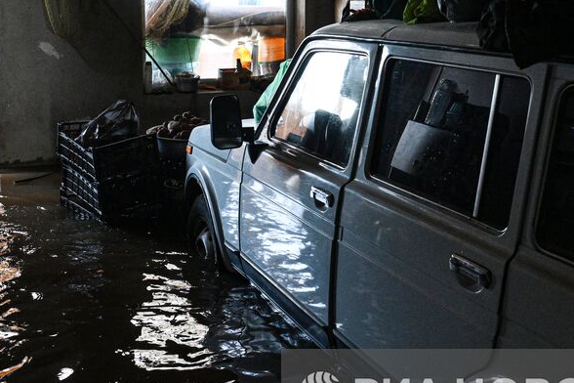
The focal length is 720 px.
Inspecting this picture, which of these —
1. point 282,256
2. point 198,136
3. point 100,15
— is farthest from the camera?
point 100,15

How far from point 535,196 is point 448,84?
618mm

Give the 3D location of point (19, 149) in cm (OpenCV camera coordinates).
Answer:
(-311, -50, 833)

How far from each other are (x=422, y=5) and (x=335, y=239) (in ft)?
3.38

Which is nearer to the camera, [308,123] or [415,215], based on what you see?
[415,215]

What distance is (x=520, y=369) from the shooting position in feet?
6.65

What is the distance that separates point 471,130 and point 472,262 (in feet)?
1.48

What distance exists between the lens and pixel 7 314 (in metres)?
4.53

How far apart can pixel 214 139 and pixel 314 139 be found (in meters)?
0.67

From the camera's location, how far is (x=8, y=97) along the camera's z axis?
8152 millimetres

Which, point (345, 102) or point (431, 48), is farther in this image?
point (345, 102)

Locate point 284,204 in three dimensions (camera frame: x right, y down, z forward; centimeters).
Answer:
(-1, 5, 347)

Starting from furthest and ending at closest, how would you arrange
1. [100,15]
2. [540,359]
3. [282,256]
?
[100,15] → [282,256] → [540,359]

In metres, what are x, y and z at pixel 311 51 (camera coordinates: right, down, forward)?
(0.12, -0.69, 3.47)

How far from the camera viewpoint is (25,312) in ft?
14.9

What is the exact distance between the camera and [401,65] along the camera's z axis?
110 inches

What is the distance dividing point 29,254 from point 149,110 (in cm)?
374

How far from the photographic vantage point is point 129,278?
16.5 ft

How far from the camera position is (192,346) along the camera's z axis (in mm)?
4061

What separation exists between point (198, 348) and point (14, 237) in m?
2.61

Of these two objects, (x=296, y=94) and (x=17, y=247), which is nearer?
(x=296, y=94)

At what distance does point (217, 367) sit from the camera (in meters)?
3.84

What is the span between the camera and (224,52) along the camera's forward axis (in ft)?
30.7
